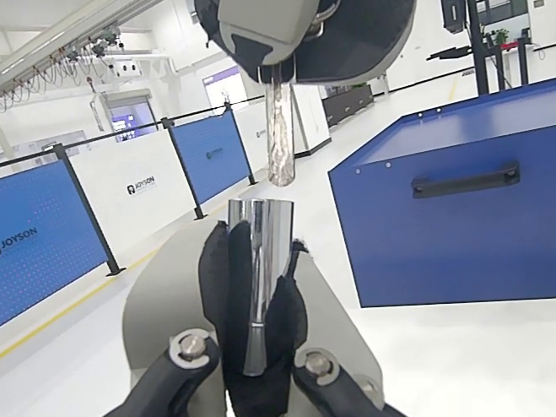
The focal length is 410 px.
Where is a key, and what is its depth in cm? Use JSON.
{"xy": [280, 135], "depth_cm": 11.4}
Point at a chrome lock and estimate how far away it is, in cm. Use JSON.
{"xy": [263, 258], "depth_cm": 11.5}
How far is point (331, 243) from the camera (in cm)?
271.2
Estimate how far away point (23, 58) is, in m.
5.647
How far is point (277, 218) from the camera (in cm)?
11.7
